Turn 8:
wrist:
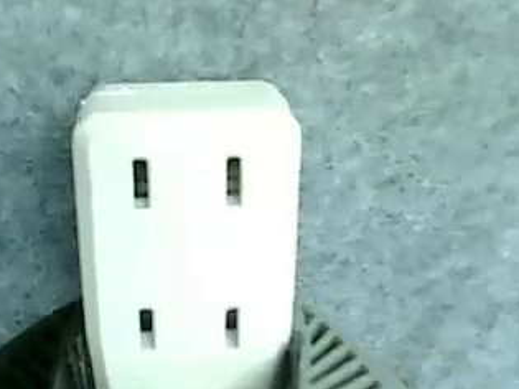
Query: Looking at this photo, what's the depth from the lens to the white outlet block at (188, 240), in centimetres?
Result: 11.1 centimeters
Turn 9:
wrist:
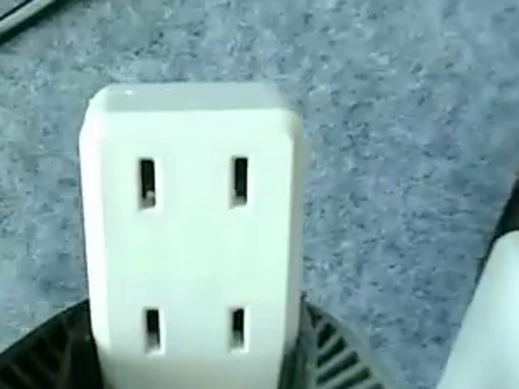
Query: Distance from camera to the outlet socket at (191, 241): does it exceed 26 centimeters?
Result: no
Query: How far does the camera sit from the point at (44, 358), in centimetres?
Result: 11.1 centimeters
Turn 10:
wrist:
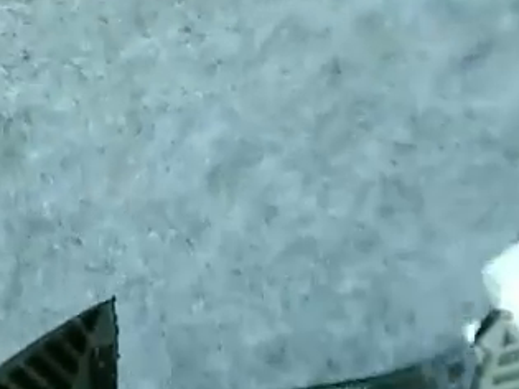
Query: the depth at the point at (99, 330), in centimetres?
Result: 12.1 centimeters
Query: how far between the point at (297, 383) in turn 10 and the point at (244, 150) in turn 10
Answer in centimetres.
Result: 5.3 centimeters
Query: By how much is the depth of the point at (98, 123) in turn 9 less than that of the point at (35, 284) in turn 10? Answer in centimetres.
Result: 6.3 centimeters
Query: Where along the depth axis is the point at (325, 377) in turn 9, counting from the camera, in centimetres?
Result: 11.0 centimeters
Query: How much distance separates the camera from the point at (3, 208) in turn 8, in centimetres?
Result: 13.3 centimeters
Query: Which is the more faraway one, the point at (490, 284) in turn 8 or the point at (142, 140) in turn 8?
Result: the point at (490, 284) in turn 8
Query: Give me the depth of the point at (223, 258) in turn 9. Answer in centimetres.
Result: 11.5 centimeters
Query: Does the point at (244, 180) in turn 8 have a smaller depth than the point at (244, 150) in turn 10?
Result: yes
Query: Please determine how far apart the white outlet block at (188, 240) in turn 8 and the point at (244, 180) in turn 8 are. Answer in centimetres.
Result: 1.2 centimeters
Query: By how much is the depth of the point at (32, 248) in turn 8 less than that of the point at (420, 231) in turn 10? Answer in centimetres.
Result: 2.3 centimeters
